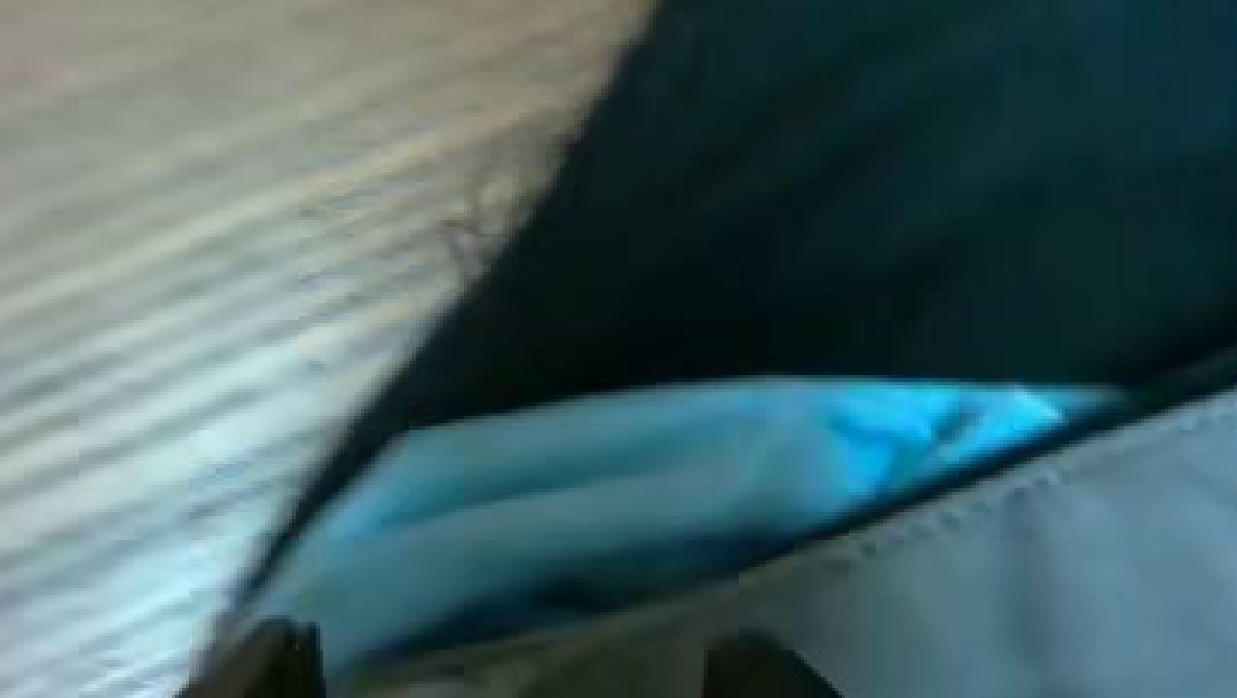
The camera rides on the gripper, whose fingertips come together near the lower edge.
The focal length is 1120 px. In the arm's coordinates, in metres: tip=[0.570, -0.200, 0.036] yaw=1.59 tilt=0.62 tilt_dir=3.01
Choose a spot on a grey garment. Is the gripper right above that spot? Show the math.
Grey garment: at (1207, 589)
Where the gripper would land: (488, 652)
Gap right in the picture ≈ 0.077 m
Gap up in the picture ≈ 0.006 m
Picture right, in the arm's axes = (cos(yaw), sin(yaw)) = (cos(1.59), sin(1.59)) = (-0.019, 1.000)
Picture up, in the arm's axes = (-sin(yaw), cos(yaw)) = (-1.000, -0.019)
Move = gap right · picture right + gap up · picture up = 0.077 · (-0.019, 1.000) + 0.006 · (-1.000, -0.019) = (-0.007, 0.077) m
Target = tip + move = (0.570, -0.200) + (-0.007, 0.077) = (0.563, -0.123) m
Length of the move = √((-0.007)² + 0.077²) = 0.077 m
Lined up (within 0.02 m)? 0.077 ≥ 0.02, so no
